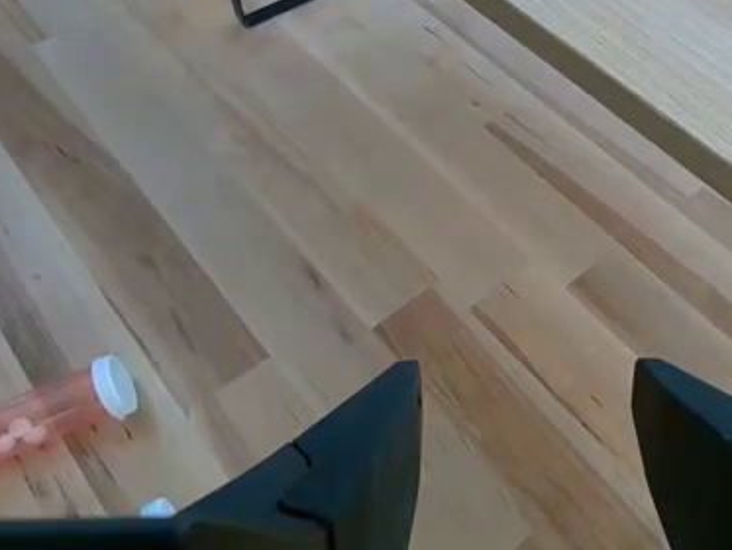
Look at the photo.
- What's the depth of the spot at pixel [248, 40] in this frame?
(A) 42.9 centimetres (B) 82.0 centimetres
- A
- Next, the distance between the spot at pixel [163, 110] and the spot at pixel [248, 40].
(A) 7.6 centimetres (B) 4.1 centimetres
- A
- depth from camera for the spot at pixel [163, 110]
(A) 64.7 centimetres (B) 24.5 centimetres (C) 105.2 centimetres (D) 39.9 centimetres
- D
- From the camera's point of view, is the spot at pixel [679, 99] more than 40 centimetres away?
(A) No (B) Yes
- A
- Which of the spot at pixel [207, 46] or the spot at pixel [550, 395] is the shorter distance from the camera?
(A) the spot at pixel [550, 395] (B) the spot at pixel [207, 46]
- A
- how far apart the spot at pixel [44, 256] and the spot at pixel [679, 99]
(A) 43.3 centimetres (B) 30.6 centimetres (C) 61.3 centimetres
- B
